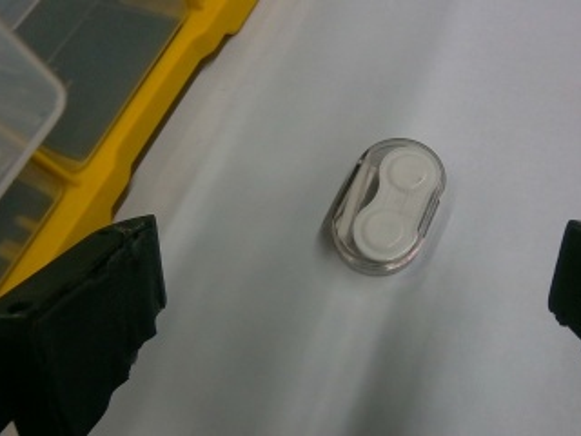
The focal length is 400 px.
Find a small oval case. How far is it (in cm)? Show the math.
Pixel: (389, 206)
Endpoints: (353, 268), (422, 146)
Size in pixels = √((422 - 353)² + (268 - 146)²) = 140 px
Physical size ≈ 6.4 cm
Depth = focal length × physical size / size in pixels = 400 × 6.4 / 140 = 18.3 cm
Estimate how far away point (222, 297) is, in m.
0.18
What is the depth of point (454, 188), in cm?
19.1
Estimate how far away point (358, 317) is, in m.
0.17
